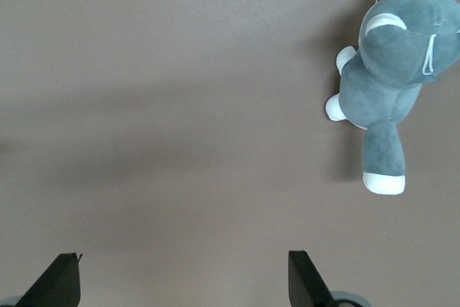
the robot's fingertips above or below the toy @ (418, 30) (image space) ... below
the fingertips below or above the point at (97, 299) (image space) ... above
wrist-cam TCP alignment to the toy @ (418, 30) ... 24.0cm right, 13.8cm up
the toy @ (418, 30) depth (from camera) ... 37.8cm
